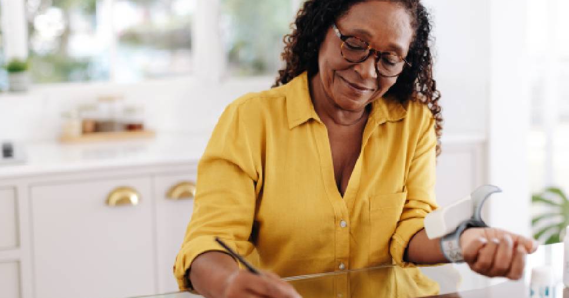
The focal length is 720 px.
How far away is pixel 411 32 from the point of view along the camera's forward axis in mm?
1662

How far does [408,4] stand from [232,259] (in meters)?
0.71

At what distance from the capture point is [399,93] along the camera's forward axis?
6.19ft

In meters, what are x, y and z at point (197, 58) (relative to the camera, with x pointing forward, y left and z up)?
(3.62, 0.44, 0.46)

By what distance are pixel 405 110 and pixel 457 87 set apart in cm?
150

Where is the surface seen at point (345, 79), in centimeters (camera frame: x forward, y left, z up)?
(165, -14, 16)

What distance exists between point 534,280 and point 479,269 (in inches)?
4.2

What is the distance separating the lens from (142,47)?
3.55m

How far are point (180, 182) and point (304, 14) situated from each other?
121 cm

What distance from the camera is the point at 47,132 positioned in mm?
3367

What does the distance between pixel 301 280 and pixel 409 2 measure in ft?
2.28

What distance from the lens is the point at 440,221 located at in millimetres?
1426

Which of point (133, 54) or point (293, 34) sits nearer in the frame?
point (293, 34)

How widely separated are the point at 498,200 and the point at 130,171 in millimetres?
1642

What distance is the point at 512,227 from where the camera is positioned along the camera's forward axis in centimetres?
328

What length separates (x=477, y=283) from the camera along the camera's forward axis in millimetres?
1456

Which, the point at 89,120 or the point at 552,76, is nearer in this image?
the point at 89,120

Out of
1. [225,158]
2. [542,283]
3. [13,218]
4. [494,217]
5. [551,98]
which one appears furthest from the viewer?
[551,98]

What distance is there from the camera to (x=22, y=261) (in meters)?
2.71

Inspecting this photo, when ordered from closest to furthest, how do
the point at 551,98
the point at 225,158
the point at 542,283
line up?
the point at 542,283
the point at 225,158
the point at 551,98

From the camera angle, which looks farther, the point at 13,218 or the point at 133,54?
the point at 133,54

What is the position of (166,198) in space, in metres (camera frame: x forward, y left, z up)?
(2.85, 0.47, -0.20)

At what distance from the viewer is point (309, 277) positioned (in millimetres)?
1463
